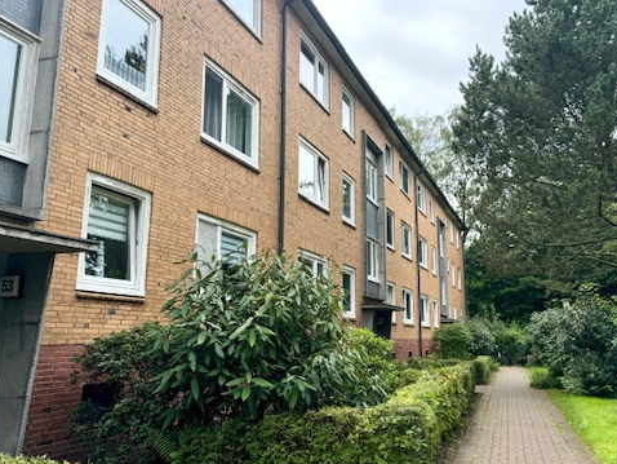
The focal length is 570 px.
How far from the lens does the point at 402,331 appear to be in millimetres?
23021

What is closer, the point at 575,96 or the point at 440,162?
the point at 575,96

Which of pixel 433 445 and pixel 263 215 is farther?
pixel 263 215

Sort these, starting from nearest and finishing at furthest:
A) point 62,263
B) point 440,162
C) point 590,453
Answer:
point 62,263 < point 590,453 < point 440,162

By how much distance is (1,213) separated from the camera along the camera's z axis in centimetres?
612

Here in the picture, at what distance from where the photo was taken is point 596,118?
14551 millimetres

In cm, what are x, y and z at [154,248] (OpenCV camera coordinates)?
(-224, 24, 847)

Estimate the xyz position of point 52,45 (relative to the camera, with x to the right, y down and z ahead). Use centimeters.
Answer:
(-303, -221, 691)

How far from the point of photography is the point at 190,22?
32.3 ft

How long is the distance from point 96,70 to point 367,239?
12802mm

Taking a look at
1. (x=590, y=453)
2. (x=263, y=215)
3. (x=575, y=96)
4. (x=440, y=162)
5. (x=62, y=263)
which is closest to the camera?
(x=62, y=263)

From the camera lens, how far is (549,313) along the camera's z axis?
19.4 meters

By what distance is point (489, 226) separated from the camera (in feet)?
68.3

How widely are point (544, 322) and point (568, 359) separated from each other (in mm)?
1818

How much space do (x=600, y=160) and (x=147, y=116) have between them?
1271cm

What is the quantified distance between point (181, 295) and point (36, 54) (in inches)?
131

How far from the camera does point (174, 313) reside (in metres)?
6.60

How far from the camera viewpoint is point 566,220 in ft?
56.0

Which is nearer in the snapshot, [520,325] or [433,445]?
[433,445]

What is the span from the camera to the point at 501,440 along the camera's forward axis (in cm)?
1017

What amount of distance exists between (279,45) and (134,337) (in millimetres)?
8568

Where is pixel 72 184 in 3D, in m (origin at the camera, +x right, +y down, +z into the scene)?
(-2.84, -0.58, 7.08)

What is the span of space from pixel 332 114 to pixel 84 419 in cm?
1178
